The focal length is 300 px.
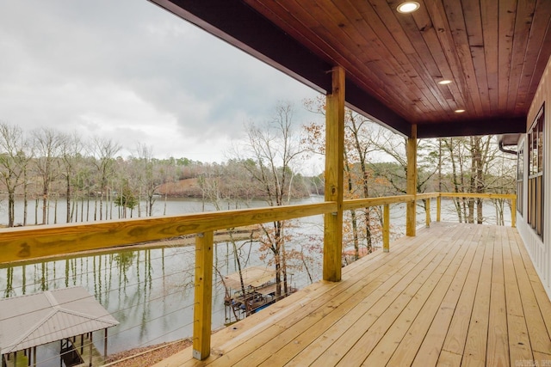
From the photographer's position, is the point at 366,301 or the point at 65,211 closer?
the point at 366,301

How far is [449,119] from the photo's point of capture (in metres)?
5.64

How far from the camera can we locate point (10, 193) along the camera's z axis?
9016mm

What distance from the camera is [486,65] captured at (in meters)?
3.13

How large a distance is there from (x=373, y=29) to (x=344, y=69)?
814mm

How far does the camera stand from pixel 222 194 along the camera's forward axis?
42.3 ft

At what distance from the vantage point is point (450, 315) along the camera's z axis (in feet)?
7.93

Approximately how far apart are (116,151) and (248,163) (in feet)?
28.6

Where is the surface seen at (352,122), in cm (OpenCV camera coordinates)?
(307, -244, 1180)

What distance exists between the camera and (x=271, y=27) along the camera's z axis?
2.42 meters

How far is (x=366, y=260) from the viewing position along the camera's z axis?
4.16 m

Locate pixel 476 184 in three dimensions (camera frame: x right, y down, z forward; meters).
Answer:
(8.40, 0.04, 12.38)

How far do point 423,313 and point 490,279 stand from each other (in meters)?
1.57

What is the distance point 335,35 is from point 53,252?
250 centimetres

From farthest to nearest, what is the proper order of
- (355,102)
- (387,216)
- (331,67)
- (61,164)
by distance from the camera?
1. (61,164)
2. (387,216)
3. (355,102)
4. (331,67)

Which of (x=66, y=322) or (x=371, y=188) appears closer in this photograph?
(x=66, y=322)

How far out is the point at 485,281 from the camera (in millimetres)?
3350

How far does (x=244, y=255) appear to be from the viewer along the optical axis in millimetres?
12016

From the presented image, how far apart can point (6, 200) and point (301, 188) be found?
33.3ft

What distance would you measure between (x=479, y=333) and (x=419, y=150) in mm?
12446

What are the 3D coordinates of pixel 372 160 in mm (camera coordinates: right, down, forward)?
(3995, -959, 12211)

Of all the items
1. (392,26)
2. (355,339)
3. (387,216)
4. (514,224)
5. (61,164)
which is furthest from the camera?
(61,164)
